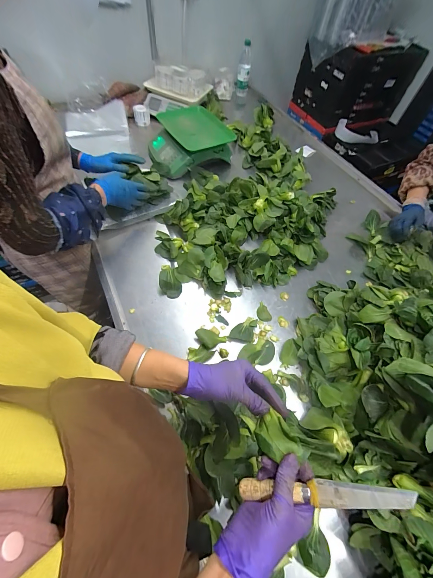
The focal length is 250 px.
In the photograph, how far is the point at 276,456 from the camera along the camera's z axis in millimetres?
332

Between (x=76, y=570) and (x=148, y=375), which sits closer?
(x=76, y=570)

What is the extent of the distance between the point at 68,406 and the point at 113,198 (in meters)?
0.655

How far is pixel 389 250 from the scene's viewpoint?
78.5cm

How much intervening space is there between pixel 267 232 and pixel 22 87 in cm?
65.5

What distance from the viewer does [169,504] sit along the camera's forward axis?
0.822 ft

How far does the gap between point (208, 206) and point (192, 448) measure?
679 millimetres

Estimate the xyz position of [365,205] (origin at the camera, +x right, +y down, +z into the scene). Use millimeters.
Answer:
(599, -336, 1000)

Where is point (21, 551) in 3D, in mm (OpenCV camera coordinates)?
(-108, 145, 138)

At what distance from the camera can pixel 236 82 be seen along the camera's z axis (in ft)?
4.318

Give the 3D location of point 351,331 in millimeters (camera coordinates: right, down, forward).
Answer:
(303, 96, 558)

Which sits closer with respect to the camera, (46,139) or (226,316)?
(46,139)

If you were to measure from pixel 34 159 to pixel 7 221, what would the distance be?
145mm

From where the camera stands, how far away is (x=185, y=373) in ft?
1.242

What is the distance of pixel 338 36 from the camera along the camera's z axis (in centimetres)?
132.6

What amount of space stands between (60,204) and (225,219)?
1.477 ft

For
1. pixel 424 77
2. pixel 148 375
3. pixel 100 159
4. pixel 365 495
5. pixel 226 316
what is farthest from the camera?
pixel 424 77

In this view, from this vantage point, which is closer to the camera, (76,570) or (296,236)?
(76,570)

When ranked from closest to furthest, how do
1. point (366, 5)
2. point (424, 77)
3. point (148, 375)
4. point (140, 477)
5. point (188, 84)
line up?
point (140, 477), point (148, 375), point (188, 84), point (366, 5), point (424, 77)

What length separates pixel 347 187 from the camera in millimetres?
1040

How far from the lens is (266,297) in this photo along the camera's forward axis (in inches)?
27.85

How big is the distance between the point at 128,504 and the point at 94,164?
84.9 cm

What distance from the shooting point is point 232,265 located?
749mm
